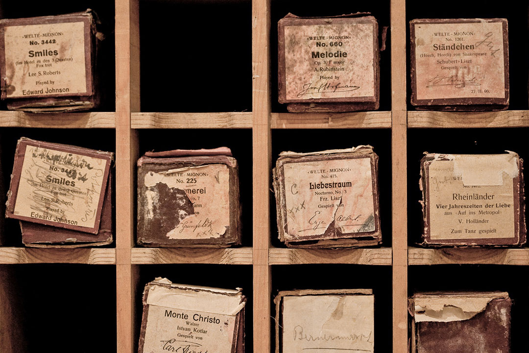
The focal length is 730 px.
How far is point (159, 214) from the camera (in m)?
0.627
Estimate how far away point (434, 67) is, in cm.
61.9
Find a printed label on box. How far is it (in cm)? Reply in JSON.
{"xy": [329, 60], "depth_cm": 62.2}
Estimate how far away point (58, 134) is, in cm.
73.0
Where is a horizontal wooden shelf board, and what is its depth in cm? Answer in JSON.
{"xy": [191, 255], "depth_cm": 63.1}
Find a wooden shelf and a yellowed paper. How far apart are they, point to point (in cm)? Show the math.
Wooden shelf: pixel (330, 256), depth ≈ 62.6 cm
Yellowed paper: pixel (60, 186), depth ≈ 62.8 cm
Gap across the image ≈ 24.0 cm
Depth gap = 62.8 − 62.6 = 0.2 cm
Straight-line distance = √(gap across the image² + depth gap²) = √(24.0² + 0.2²) = 24.0 cm
